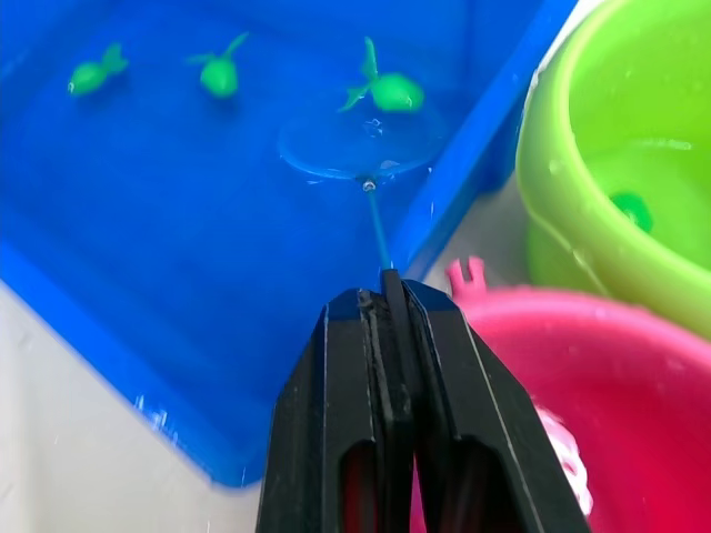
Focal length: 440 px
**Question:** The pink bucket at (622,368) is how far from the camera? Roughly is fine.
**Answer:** The pink bucket at (622,368) sits about 5in away.

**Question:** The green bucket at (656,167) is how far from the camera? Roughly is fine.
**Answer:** The green bucket at (656,167) sits about 8in away.

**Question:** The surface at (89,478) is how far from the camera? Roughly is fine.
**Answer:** The surface at (89,478) sits about 8in away.

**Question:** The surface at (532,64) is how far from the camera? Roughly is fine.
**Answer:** The surface at (532,64) sits about 6in away.

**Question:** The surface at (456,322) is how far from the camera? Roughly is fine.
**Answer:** The surface at (456,322) sits about 3in away.

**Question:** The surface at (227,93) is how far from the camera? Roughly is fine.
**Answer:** The surface at (227,93) sits about 9in away.

